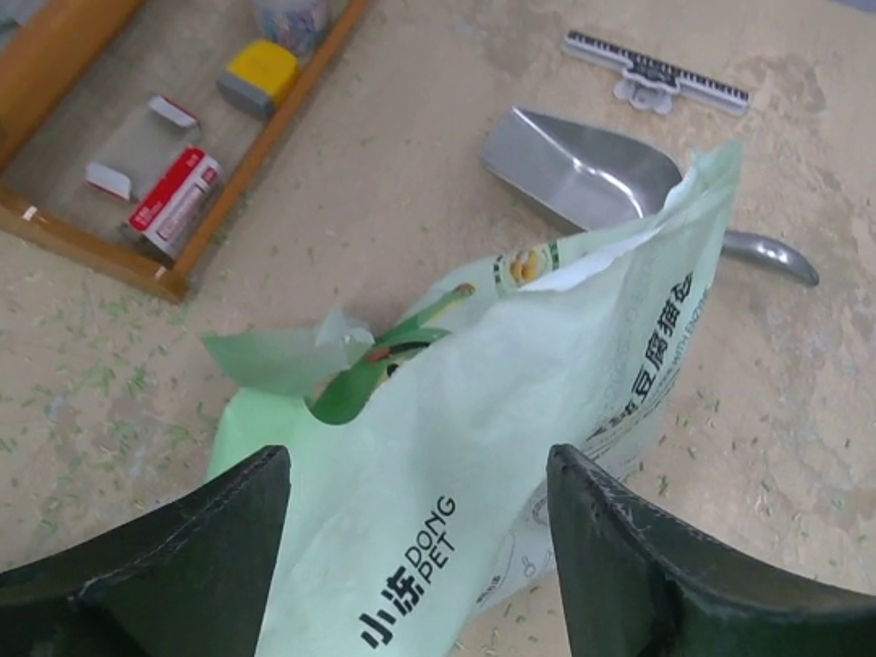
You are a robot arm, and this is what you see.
Prompt: To set a sponge in the same half of the image as the metal scoop located at (590, 178), should the robot put it in the right or left half?
Response: right

Prompt: If this photo were mirrored side-to-side, on which side of centre would the metal scoop located at (590, 178) be: left or right?
Response: left

